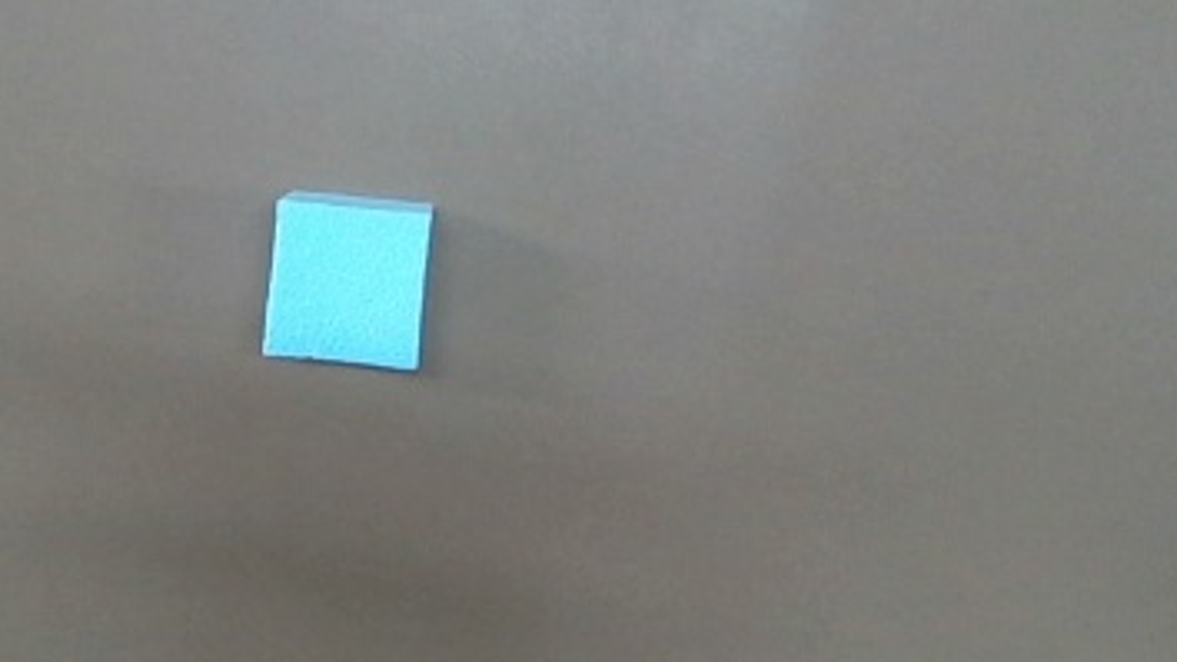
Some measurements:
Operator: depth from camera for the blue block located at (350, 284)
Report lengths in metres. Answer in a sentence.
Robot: From where the picture was taken, the blue block located at (350, 284) is about 0.495 m away.
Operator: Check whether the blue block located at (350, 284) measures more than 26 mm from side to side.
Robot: Yep
